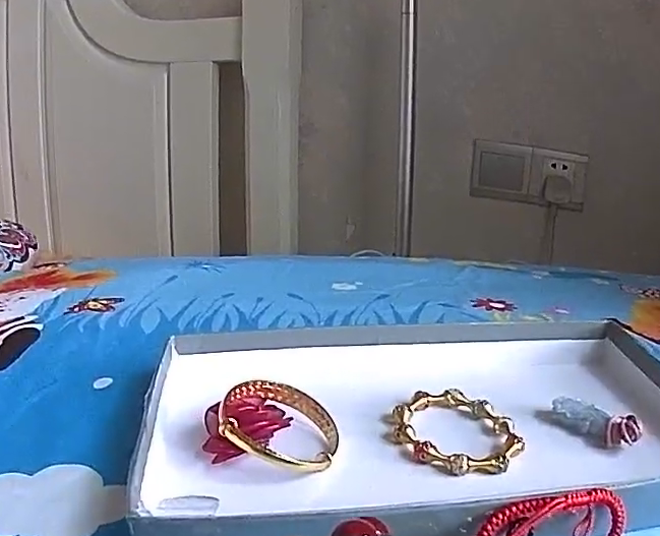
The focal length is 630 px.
depth of point (341, 373)	36.8 centimeters
distance from point (233, 407) to point (463, 294)	30.1 centimeters
point (580, 447) distance to camera	30.6 centimeters
true distance point (247, 459) to point (539, 258)	76.3 centimeters
